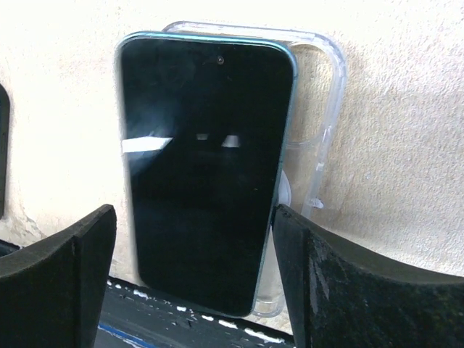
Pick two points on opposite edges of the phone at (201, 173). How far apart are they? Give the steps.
Actual size ≈ 7.2 cm
Endpoints: (127, 168), (277, 180)
Apparent size = √((277 − 127)² + (180 − 168)²) = 150 px
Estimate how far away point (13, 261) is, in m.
0.08
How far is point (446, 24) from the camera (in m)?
0.10
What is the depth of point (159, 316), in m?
0.24
